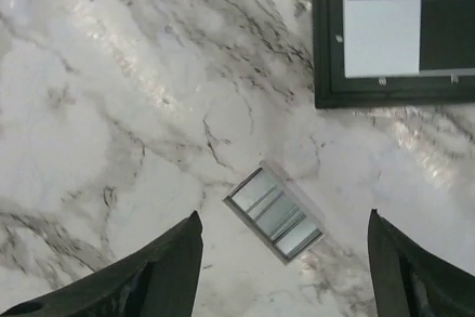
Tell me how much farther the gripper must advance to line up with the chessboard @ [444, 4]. 10.6 centimetres
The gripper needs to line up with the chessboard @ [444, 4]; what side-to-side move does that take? 7.4 centimetres to the right
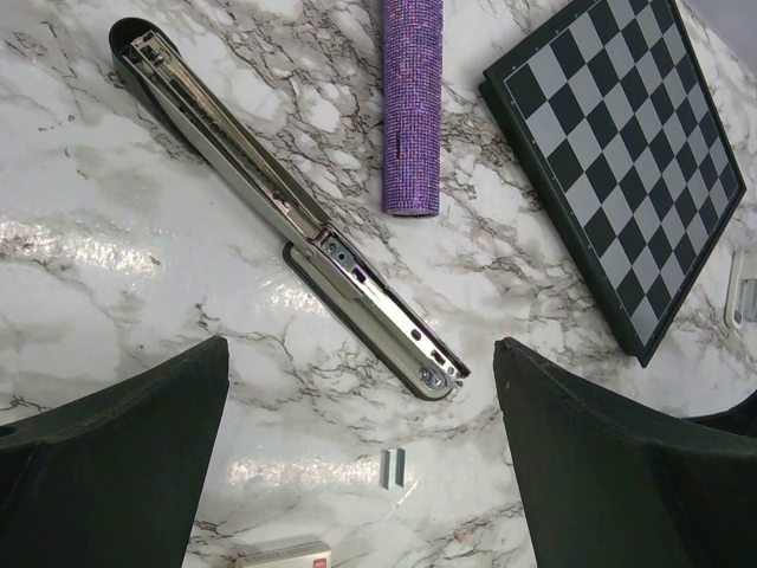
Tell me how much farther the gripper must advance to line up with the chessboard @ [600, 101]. 32.4 centimetres
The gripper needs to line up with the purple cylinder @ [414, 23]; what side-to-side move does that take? 2.8 centimetres to the right
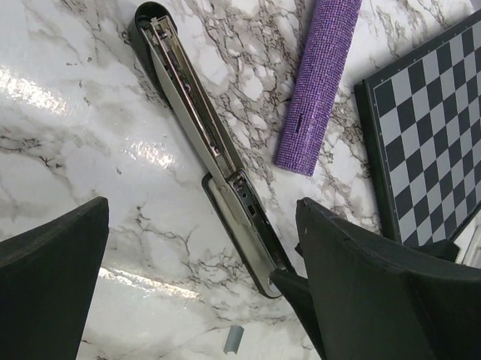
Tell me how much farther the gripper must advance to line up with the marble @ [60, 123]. 7.9 centimetres
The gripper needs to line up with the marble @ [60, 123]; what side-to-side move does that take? 9.8 centimetres to the left
